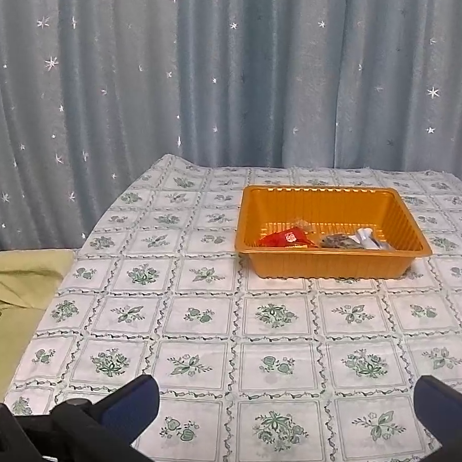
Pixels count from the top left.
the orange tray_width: 27 cm
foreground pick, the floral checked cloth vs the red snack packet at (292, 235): the floral checked cloth
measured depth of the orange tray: 68 cm
